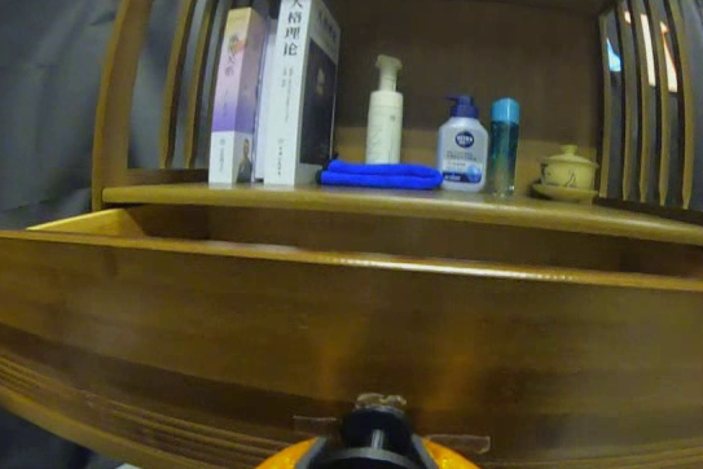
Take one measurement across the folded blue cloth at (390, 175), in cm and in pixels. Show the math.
True span ≈ 13.7 cm
Edges: (319, 172), (443, 178)
Apparent span = sqrt((443 - 319)^2 + (178 - 172)^2) = 124 px
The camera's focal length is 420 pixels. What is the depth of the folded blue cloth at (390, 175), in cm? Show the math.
Distance from the camera = focal length * true span / apparent span = 420 * 13.7 / 124 = 46.4 cm
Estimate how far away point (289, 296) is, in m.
0.128
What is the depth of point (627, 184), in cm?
46.8
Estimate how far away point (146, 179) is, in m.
0.366
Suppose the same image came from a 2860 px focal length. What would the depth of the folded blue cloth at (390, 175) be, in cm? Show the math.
Distance from the camera = focal length * true span / apparent span = 2860 * 13.7 / 124 = 316.0 cm
